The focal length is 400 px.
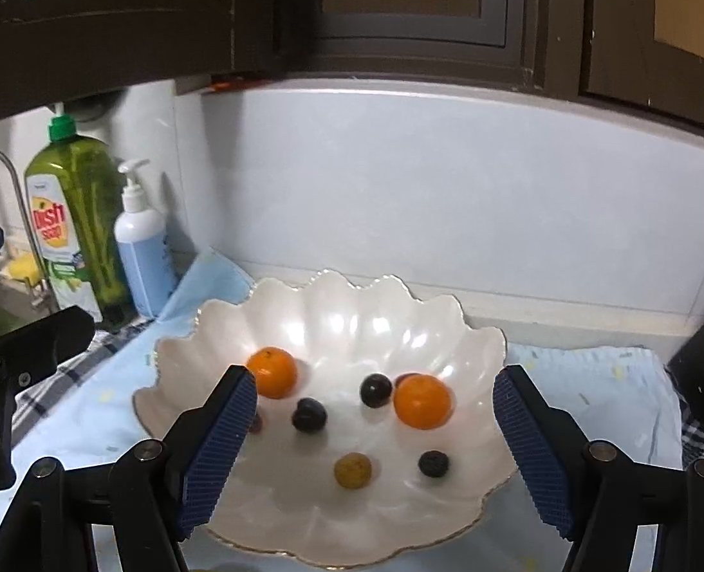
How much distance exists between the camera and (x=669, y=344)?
337 mm

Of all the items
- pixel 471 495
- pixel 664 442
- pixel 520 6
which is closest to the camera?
pixel 471 495

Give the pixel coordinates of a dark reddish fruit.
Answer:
(255,423)

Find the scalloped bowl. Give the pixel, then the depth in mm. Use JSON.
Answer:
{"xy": [437, 332], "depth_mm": 352}

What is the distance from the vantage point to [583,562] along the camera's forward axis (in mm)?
45

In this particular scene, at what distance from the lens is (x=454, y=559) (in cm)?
20.9

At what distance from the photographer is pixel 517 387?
3.94 inches

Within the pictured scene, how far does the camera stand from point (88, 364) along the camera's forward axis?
34.4 cm

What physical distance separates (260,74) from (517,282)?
33.8cm

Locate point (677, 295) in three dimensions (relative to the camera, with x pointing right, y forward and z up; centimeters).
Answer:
(35.2, 32.5, -1.6)

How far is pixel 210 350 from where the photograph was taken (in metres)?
0.334

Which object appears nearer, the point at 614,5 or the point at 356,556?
the point at 356,556

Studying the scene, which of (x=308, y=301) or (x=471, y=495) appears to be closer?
(x=471, y=495)

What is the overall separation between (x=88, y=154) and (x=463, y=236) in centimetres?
39.6

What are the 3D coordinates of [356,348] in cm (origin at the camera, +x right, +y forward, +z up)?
(0.4, 37.8, -6.0)

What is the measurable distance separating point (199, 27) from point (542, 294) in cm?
40.6

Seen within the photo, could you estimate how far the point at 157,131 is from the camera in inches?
14.98

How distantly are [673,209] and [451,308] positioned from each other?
0.246m

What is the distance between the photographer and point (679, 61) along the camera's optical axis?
25.7cm
